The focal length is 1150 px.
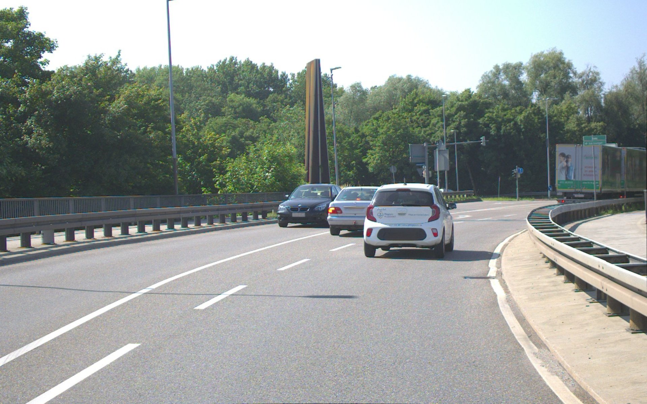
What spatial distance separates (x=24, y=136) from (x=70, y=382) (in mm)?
34287

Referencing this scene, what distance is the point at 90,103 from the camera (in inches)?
1659

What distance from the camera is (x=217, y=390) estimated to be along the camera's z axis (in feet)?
28.6

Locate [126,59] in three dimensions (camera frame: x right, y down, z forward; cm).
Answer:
(-814, -574, 4812)

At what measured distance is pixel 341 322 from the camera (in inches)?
499

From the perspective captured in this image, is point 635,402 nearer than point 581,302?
Yes

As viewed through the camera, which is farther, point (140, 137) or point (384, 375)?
point (140, 137)

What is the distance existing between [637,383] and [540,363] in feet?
5.31

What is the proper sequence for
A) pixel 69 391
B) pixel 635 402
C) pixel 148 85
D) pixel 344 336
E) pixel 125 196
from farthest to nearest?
pixel 148 85 → pixel 125 196 → pixel 344 336 → pixel 69 391 → pixel 635 402

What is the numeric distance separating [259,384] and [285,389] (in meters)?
0.23

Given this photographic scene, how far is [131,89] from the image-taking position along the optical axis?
4829 centimetres

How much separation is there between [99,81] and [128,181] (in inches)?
242

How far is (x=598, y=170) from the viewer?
206 feet

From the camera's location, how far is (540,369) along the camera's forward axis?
9603mm

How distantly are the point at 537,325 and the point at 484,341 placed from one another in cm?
137

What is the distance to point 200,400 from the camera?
826 centimetres

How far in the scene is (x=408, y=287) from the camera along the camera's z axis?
55.7 feet

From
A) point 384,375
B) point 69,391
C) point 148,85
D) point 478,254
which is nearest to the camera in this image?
point 69,391

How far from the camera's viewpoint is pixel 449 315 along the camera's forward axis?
13.5 meters

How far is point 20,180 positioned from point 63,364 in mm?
31714

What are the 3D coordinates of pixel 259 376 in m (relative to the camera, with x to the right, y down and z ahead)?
(-0.49, 1.42, 9.22)

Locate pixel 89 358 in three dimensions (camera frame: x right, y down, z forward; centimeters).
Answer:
(-204, 141, 1017)

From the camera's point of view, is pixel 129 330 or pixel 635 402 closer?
pixel 635 402
